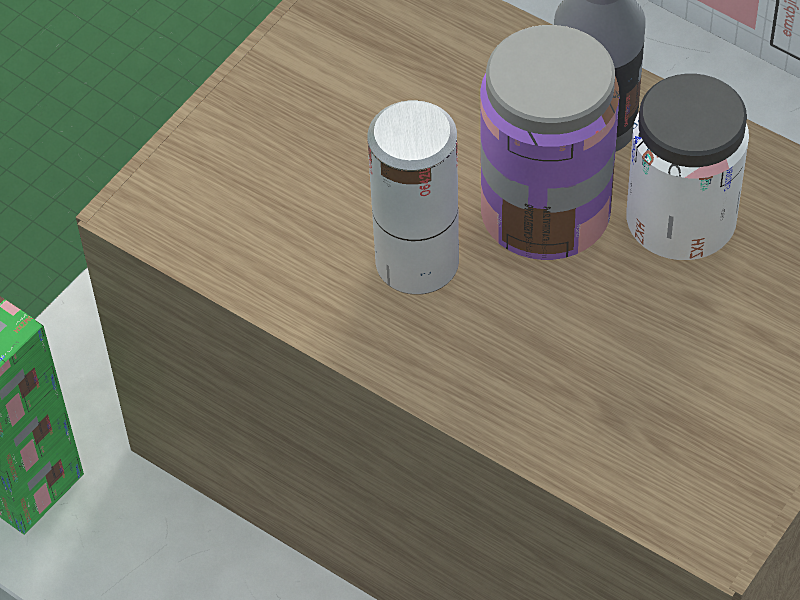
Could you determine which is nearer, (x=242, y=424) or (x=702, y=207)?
(x=702, y=207)

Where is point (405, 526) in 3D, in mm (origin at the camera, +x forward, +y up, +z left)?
(1541, -150, -4)

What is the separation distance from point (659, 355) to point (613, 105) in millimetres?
160

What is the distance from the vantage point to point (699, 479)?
4.546ft

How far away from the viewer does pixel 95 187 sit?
290.8 cm

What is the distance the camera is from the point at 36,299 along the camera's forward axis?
2811 mm

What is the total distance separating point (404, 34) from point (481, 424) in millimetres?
320

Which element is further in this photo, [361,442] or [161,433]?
[161,433]

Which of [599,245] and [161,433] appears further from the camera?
[161,433]

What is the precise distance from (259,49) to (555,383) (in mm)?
336

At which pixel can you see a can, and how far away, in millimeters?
[414,196], 1382 millimeters

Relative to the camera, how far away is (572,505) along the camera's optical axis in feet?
4.521

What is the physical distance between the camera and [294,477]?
1593mm

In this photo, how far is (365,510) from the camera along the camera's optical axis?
156.1 centimetres

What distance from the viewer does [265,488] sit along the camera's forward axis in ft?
5.370

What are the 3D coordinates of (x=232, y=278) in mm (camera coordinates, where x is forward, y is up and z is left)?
(1481, 14, 106)

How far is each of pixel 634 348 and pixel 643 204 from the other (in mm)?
90

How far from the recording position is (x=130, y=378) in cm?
164.0
